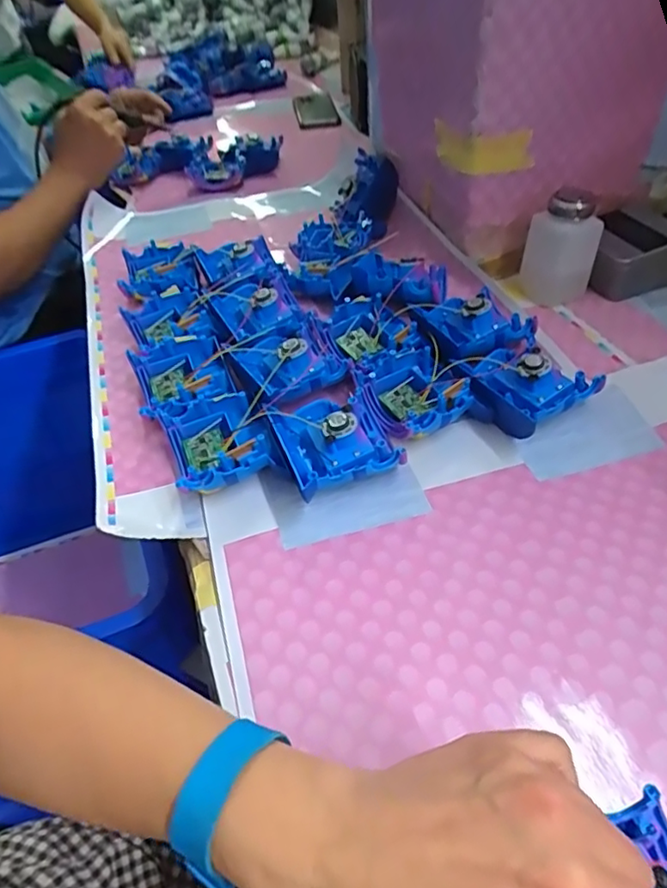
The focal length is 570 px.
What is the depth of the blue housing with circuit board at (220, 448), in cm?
43.6
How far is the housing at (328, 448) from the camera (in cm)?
43.0
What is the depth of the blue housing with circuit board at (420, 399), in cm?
46.0
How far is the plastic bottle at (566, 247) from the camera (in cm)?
55.8
